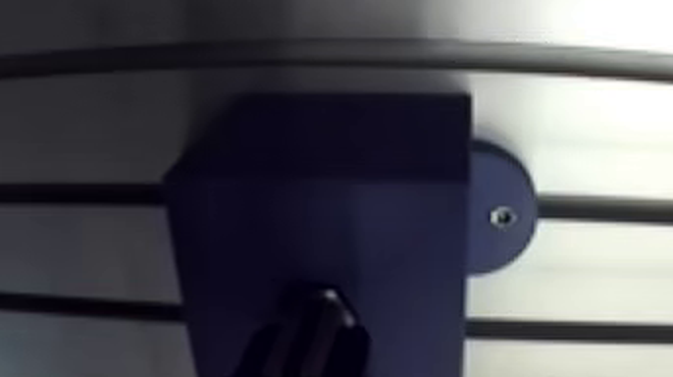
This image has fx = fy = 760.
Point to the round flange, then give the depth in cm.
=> (497,215), 23.4 cm
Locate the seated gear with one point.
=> not found
